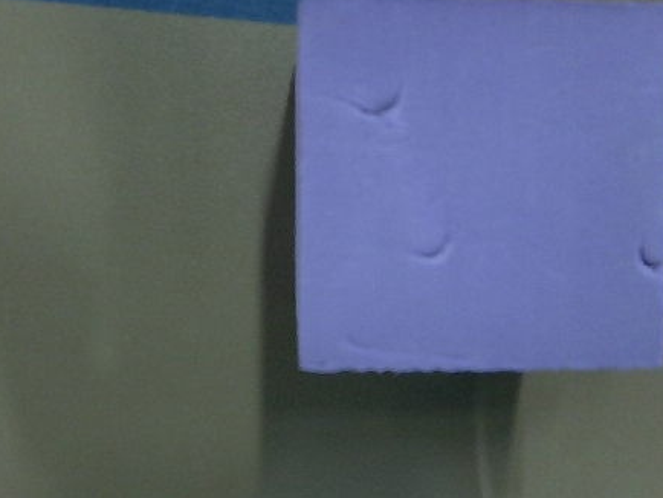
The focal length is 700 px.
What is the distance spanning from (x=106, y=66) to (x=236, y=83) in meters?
0.031

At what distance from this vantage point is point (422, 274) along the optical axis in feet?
0.378

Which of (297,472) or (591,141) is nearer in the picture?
(591,141)

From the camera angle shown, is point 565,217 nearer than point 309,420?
Yes

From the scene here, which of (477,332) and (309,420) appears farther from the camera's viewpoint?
(309,420)

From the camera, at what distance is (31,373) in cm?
17.1

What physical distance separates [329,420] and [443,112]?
3.71 inches

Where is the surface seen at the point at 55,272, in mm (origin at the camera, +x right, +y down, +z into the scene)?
(-67, 6, 169)

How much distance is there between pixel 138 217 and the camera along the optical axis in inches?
6.68

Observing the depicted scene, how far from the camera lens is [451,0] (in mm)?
112

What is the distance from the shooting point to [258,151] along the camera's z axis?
17.0 cm

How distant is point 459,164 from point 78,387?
0.112m

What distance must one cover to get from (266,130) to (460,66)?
0.068 meters

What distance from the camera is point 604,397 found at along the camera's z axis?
0.184 metres

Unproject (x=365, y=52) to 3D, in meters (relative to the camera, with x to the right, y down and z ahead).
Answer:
(0.005, -0.031, 0.112)

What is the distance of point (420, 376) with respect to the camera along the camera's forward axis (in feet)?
0.588

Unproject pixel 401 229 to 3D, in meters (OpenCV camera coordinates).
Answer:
(0.011, -0.003, 0.114)

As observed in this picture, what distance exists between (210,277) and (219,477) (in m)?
0.051

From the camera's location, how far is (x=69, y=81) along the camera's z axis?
16.5 cm

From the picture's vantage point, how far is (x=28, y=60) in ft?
0.538
